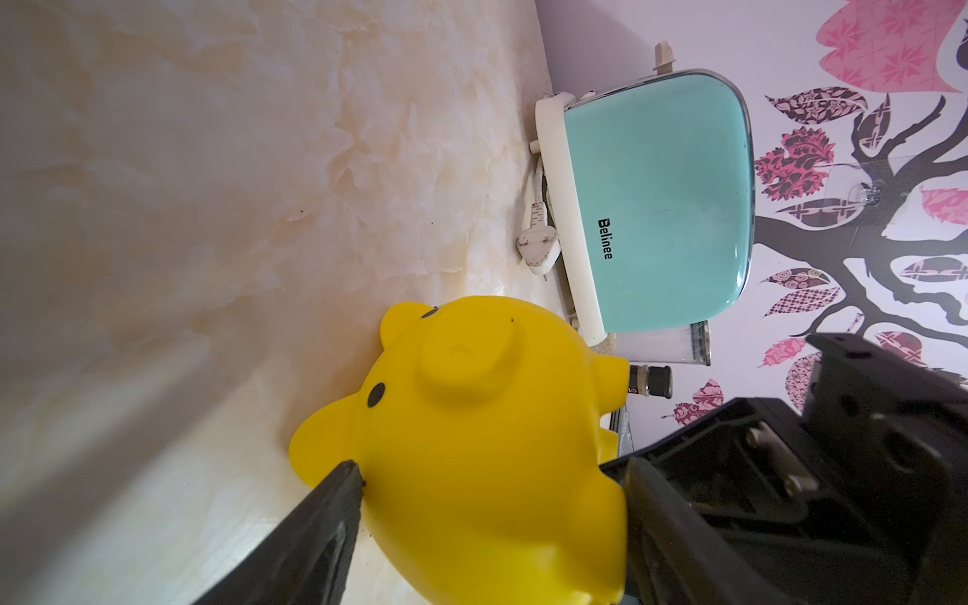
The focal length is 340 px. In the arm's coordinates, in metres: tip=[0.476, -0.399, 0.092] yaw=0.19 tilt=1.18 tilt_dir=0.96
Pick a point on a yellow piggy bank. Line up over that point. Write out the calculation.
Yellow piggy bank: pixel (469, 431)
Spot straight below the gripper: (487, 480)
Error right in the picture: about -0.008 m
Error up in the picture: about 0.013 m
Picture right, in the arm's axes = (cos(yaw), sin(yaw)) = (cos(0.19), sin(0.19)) = (0.982, 0.189)
Picture up, in the arm's axes = (-sin(yaw), cos(yaw)) = (-0.189, 0.982)
Move = error right * picture right + error up * picture up = -0.008 * (0.982, 0.189) + 0.013 * (-0.189, 0.982) = (-0.010, 0.011) m
Target = tip + move = (0.476, -0.399) + (-0.010, 0.011) = (0.466, -0.388) m
Length of the move = sqrt((-0.010)^2 + 0.011^2) = 0.015 m
Lined up already (within 0.02 m)? 0.015 < 0.02, so yes
